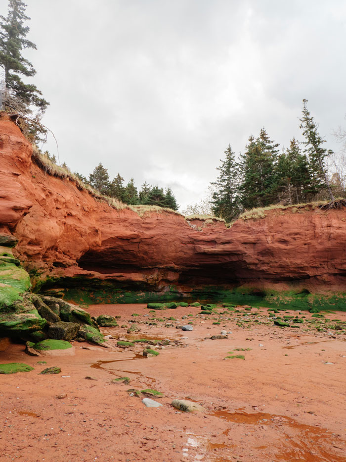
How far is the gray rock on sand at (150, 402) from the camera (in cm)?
318.0
